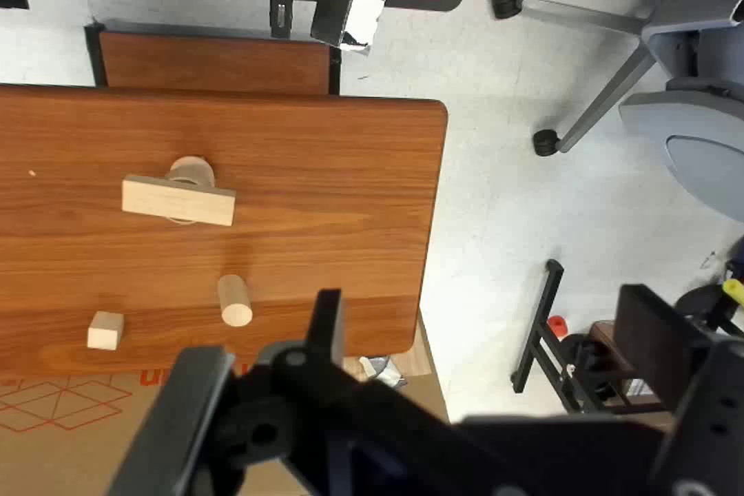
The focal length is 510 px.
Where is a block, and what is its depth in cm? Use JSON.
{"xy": [107, 326], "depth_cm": 55.0}
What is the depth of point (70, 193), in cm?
49.6
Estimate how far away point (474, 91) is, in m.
1.29
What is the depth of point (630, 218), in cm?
161.2
